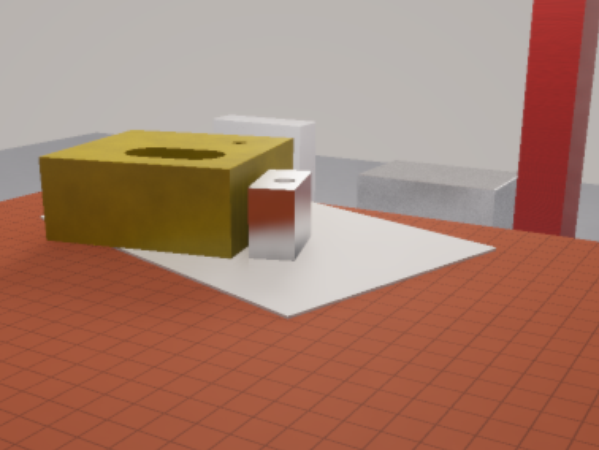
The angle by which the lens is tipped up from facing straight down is 75 degrees.
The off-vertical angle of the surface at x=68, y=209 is 0 degrees.
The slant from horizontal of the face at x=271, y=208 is 90 degrees.
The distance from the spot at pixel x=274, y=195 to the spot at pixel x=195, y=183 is 7 centimeters.
